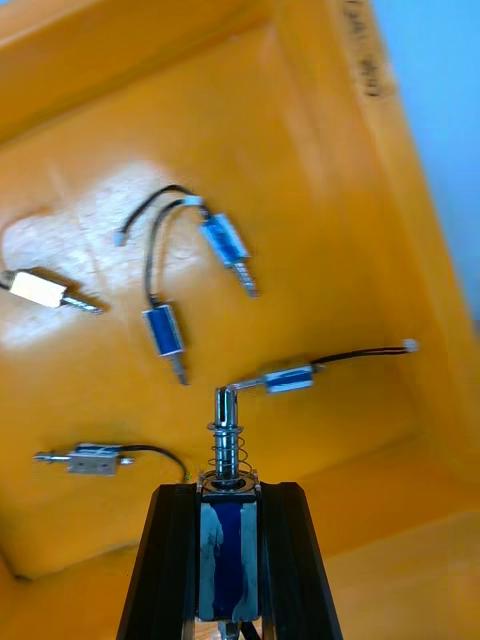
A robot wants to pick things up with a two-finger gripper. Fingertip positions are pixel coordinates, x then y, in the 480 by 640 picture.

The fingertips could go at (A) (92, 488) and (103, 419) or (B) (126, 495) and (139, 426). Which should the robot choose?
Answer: A

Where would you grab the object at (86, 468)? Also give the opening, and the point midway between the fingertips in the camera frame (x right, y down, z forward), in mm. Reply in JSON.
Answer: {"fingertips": [[97, 480], [99, 429]], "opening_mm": 37, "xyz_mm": [-86, 95, 257]}

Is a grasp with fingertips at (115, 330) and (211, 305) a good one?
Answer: Yes

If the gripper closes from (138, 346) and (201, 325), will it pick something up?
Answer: Yes

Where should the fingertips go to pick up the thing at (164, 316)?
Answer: [[141, 345], [198, 327]]

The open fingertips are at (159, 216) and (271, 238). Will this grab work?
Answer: Yes

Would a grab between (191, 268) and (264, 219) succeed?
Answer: Yes

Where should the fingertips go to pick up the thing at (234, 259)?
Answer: [[202, 262], [254, 228]]

